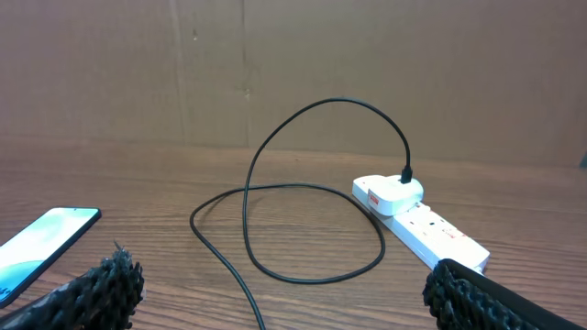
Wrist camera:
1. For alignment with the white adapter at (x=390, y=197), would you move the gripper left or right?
right
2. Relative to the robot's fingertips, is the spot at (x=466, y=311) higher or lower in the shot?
lower
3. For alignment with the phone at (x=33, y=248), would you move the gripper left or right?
left
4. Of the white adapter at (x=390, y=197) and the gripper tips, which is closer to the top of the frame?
the white adapter at (x=390, y=197)
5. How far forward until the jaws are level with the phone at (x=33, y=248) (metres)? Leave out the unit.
0.202
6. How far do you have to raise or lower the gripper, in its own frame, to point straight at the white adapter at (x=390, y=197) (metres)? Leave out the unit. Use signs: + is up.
-0.124
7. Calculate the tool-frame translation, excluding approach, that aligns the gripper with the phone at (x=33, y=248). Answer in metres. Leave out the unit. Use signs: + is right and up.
(-0.307, -0.166)
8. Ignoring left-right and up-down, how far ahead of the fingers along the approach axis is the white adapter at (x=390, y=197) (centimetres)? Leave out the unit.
25.4
